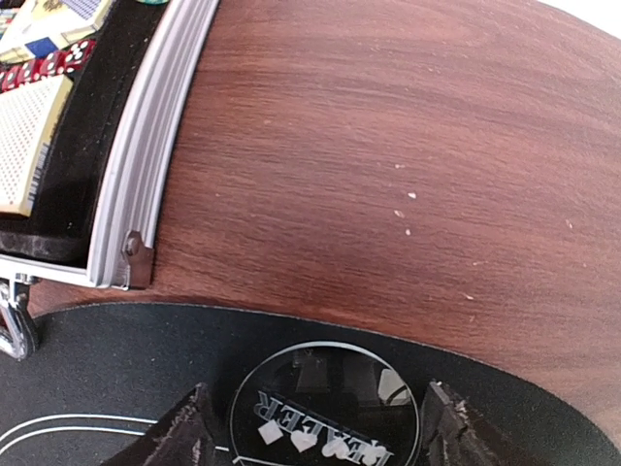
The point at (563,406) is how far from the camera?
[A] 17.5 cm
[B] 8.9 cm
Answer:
[B]
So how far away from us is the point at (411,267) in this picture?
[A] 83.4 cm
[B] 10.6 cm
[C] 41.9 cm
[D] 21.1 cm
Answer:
[B]
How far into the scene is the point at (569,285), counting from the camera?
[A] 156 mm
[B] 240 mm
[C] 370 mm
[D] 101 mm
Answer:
[D]
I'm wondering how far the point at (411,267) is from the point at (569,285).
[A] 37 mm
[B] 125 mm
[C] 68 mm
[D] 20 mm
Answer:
[C]
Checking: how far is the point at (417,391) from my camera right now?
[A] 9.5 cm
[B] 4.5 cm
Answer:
[A]
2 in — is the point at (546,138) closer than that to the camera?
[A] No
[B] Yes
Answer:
[A]
